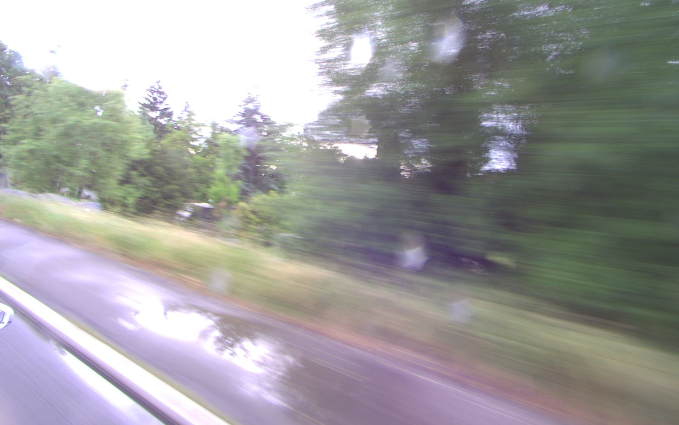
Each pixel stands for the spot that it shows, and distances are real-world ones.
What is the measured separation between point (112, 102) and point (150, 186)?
392 centimetres

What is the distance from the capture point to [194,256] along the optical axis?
19.3 feet

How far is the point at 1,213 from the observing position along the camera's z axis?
37.5 ft

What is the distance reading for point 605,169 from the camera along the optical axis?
3.51m

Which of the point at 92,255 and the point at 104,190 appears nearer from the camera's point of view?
the point at 92,255

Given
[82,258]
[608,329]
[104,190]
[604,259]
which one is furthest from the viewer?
[104,190]

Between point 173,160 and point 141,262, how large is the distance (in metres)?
13.5

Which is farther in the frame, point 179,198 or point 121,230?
point 179,198

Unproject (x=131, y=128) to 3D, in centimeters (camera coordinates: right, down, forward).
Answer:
(-947, -407, 1573)

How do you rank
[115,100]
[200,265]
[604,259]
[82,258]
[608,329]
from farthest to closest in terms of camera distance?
[115,100]
[82,258]
[200,265]
[608,329]
[604,259]

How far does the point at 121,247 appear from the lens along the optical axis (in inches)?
291

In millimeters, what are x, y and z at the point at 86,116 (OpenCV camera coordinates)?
(-11123, -4432, 15267)

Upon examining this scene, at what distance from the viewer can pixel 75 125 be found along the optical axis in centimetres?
1454

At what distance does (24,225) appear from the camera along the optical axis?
10194mm

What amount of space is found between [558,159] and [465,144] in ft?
4.08

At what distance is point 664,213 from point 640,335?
1265 mm

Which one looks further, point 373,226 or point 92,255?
point 92,255

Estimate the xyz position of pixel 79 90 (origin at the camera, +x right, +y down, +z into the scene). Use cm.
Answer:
(-1199, -579, 1601)

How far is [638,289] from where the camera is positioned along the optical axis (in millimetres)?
3310

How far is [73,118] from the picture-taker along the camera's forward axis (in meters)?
14.1

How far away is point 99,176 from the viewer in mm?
15847

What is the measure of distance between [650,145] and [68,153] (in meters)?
18.6

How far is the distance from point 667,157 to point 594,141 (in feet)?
2.66
